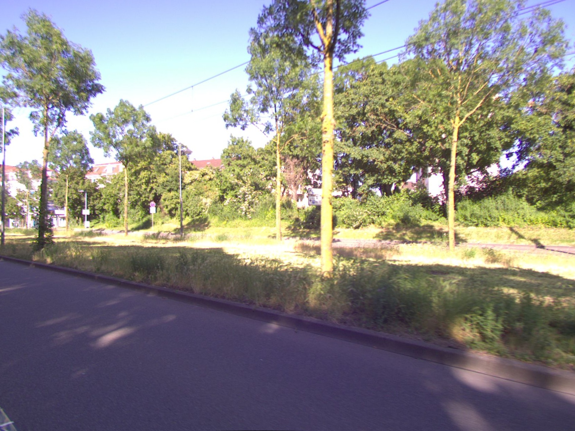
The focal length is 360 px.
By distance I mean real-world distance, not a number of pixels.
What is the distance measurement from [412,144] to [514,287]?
1015 inches

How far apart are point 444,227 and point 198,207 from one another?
86.8ft

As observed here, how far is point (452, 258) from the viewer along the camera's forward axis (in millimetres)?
11938

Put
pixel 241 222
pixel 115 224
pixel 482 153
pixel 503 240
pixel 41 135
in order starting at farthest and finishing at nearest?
pixel 115 224
pixel 241 222
pixel 482 153
pixel 503 240
pixel 41 135

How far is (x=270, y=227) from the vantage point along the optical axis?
3255 cm

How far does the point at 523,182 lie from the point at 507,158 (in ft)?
8.88

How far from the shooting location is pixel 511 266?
10606 millimetres

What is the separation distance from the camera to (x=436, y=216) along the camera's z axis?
24732 millimetres

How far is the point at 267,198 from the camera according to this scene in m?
35.7

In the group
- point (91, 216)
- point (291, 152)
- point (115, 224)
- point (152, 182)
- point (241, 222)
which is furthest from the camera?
point (91, 216)

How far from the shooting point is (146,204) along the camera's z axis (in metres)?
46.6

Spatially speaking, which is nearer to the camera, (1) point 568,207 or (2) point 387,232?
(1) point 568,207

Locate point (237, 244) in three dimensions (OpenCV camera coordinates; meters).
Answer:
(-2.58, 1.43, 18.05)

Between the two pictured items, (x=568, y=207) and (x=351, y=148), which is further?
(x=351, y=148)

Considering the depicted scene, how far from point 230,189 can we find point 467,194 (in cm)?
2303

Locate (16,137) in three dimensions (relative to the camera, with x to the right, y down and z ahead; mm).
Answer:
(-16794, -4709, 21019)

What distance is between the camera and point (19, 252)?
41.3ft

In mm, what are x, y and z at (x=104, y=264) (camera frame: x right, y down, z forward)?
(-5239, 1378, 9927)

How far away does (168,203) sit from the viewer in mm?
42425

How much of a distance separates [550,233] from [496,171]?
23.3ft

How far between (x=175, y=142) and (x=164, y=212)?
10.2 m

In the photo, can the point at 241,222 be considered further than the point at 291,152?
No

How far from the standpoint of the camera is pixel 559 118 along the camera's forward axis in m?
23.3
